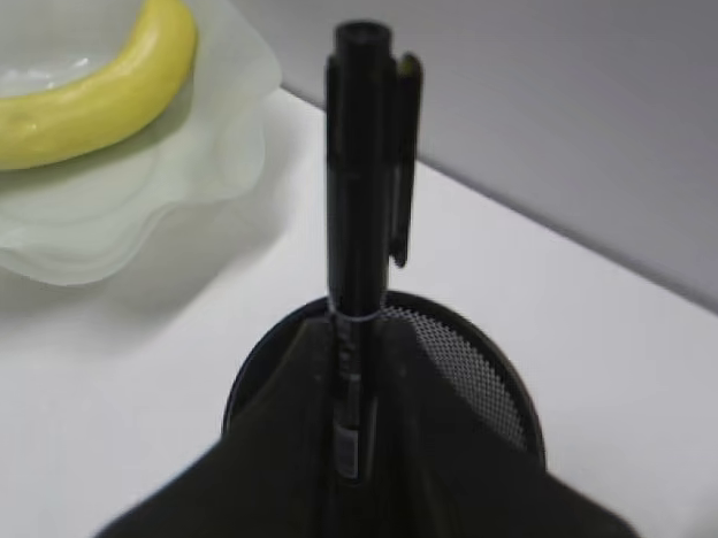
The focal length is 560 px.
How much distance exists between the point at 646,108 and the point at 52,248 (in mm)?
268

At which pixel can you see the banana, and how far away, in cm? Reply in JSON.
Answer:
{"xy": [91, 101], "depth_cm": 28.3}

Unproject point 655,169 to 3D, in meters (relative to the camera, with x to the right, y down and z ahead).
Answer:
(0.139, -0.047, 0.265)

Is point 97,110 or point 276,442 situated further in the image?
point 97,110

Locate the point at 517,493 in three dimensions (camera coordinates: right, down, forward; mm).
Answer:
(18, 25, 64)

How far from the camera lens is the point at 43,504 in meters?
0.207

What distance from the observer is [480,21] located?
0.256 meters

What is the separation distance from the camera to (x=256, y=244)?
0.888ft

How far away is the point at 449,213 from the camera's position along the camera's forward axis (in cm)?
29.6

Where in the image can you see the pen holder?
[483,378]

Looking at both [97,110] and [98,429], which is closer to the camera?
[98,429]

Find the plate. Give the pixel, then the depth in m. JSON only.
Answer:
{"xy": [241, 152], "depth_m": 0.279}

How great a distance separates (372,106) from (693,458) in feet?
0.798

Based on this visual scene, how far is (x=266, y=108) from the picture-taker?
12.41 inches

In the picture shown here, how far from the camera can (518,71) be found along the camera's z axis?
0.264 m

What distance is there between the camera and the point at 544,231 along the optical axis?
0.299m

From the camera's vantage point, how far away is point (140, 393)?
230 millimetres

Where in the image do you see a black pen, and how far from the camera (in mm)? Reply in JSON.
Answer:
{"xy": [361, 186], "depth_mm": 84}

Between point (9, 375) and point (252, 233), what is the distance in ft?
0.373

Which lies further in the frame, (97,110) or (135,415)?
(97,110)

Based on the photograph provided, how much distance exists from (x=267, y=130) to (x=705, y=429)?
0.842ft
